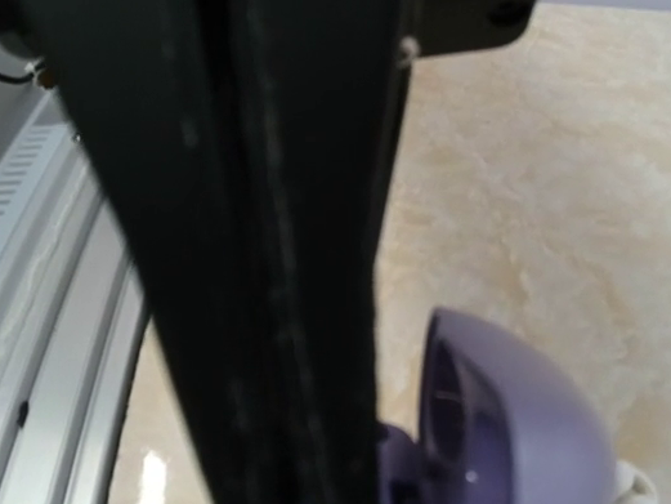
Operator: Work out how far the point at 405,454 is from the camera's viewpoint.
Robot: ~10 cm.
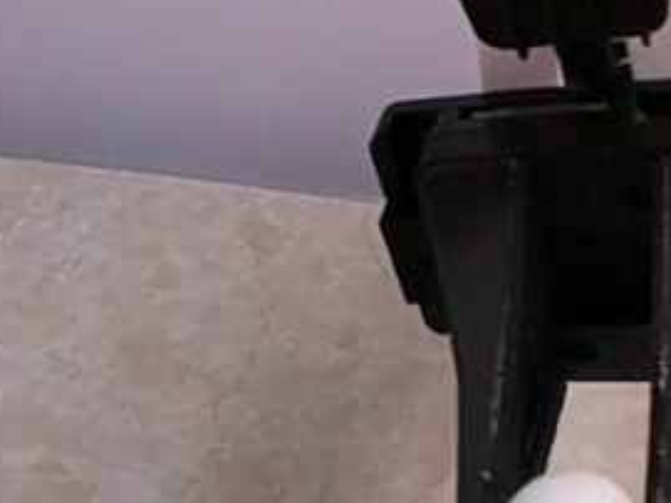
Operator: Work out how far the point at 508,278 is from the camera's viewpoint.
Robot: ~15 cm.
